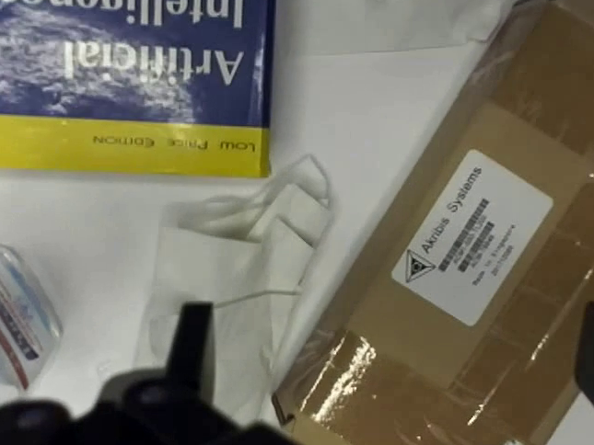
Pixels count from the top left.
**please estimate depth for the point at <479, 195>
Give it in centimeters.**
34.6 cm

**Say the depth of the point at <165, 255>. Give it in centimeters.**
36.7 cm

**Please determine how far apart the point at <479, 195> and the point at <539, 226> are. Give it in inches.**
1.4 in

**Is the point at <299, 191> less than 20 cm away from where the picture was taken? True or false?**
false

